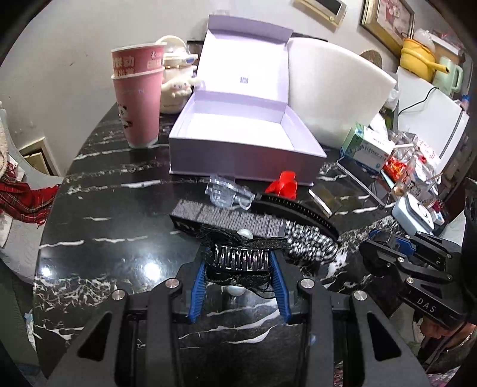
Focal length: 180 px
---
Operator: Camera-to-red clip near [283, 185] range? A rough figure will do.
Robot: 9 in
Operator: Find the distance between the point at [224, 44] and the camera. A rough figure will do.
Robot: 13 in
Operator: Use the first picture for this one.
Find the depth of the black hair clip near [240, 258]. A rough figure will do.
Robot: 4 in
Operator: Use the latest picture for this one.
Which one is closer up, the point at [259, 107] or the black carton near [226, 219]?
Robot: the black carton near [226, 219]
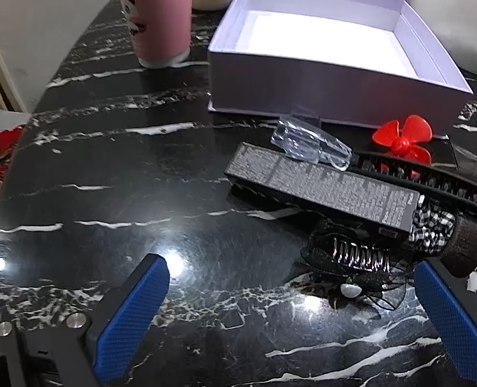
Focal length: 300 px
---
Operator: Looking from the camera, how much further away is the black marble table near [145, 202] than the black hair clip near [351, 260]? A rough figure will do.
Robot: 2 in
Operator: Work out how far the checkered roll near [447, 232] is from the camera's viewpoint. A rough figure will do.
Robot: 6 in
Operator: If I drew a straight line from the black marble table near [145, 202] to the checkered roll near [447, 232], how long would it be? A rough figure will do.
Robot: 8 in
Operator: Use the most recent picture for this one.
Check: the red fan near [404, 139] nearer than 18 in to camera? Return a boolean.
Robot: true
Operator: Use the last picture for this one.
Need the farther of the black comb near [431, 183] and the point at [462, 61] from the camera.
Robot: the point at [462, 61]
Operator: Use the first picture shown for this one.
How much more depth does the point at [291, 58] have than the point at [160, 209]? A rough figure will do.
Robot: 6 in
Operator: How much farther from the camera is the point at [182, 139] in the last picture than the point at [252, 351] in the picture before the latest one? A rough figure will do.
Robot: 4 in
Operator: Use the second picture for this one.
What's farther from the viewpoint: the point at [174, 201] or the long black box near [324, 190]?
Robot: the point at [174, 201]
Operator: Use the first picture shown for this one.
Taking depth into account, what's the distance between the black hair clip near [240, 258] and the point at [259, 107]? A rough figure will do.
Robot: 15 in
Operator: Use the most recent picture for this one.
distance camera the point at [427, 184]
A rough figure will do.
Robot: 6 in
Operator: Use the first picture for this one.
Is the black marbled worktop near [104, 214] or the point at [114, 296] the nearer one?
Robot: the point at [114, 296]
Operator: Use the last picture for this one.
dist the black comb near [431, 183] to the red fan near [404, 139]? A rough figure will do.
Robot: 2 in
